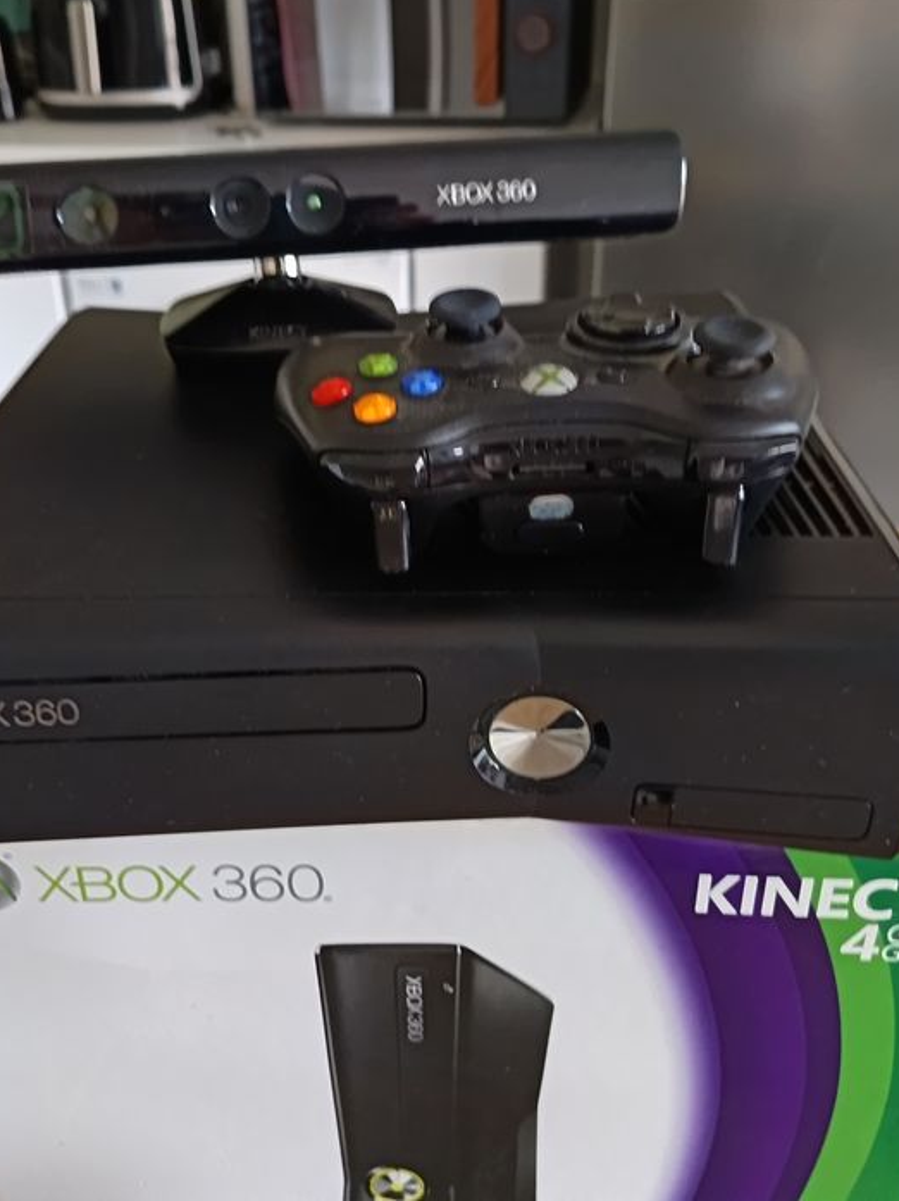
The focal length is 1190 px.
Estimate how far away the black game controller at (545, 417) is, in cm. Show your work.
Edges: (276, 410), (817, 399)
Real size ≈ 15.3 cm
Size in pixels = sqrt((817 - 276)^2 + (410 - 399)^2) = 541 px
Depth = focal length * real size / size in pixels = 1190 * 15.3 / 541 = 33.7 cm
